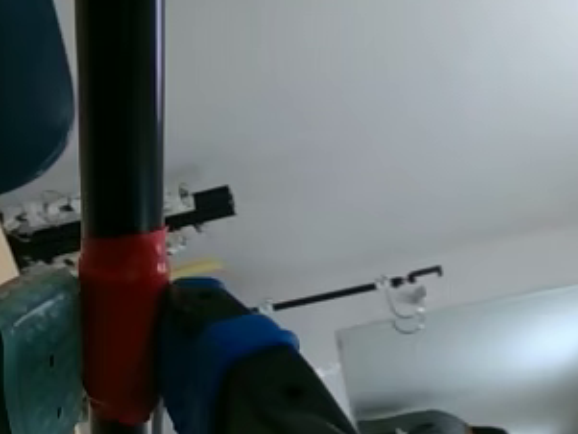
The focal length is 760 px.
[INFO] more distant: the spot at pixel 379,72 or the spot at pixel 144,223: the spot at pixel 379,72
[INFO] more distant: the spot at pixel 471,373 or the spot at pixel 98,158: the spot at pixel 471,373
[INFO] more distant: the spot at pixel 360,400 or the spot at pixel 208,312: the spot at pixel 360,400
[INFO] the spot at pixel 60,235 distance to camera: 1.98 m
